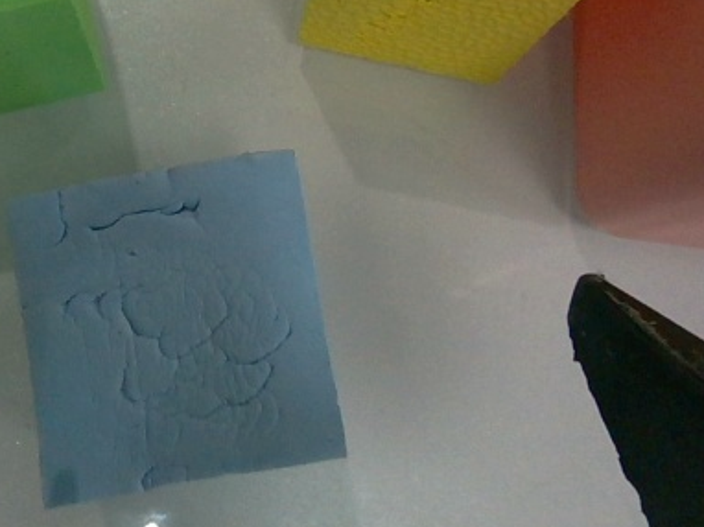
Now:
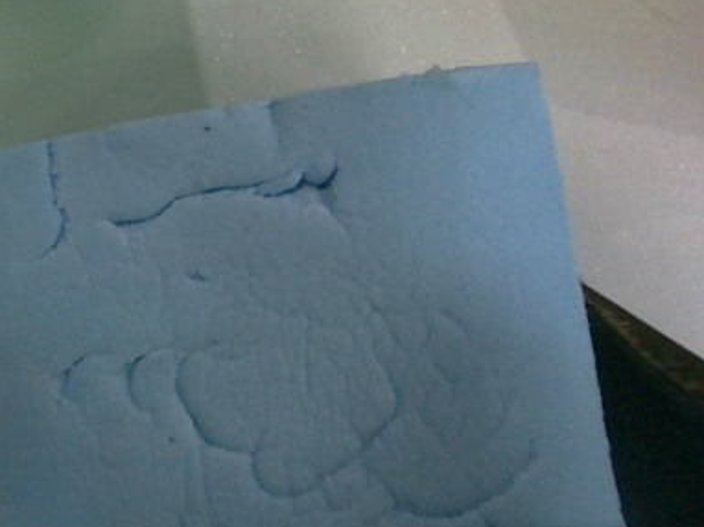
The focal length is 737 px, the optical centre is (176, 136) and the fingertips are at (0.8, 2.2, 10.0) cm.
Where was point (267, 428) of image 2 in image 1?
[166, 326]
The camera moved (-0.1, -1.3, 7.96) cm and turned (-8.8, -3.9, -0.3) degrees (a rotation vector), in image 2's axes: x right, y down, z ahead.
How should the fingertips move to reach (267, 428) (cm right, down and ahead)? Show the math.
Match in image 1: (166, 326)
Lens distortion: small
Without the rotation = (166, 326) rotated by (8.8, 3.9, 0.3) degrees = (215, 209)
Disparity in y = 209 − 428 = -219 px
Pixels from centre = 209 − 136 = 73 px
Depth = (focal length × move down − pixels from centre × move ahead) ÷ disparity = (737 × (-1.3) − 73 × 7.96) ÷ (-219) = (-958.1 − 581.08) ÷ (-219) = -1539.18 ÷ (-219) = 7.0 cm
Right of the camera = (x − centre x) × depth ÷ focal length = (267 − 176) × 7.0 ÷ 737 = 0.9 cm
Down from the camera = (y − centre y) × depth ÷ focal length = (428 − 136) × 7.0 ÷ 737 = 2.8 cm
Offset = (right, down, depth) − fingertips = (0.9, 2.8, 7.0) − (0.8, 2.2, 10.0) = (0.1, 0.6, -3.0) cm
Would closing now pinch that exact spot? maybe
